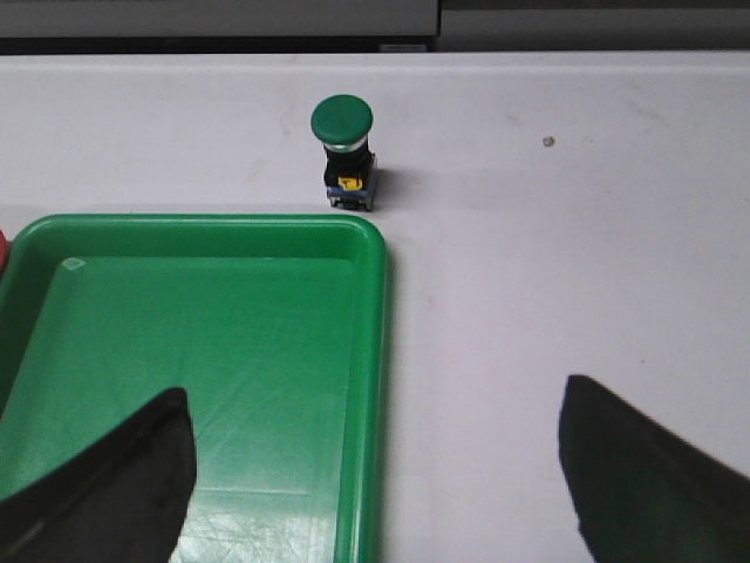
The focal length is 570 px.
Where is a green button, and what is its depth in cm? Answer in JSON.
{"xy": [342, 117], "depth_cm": 34.7}
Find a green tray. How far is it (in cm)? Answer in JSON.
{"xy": [251, 311], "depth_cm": 37.2}
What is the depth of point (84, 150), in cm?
45.4
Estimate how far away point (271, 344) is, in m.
0.36
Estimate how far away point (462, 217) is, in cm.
39.5
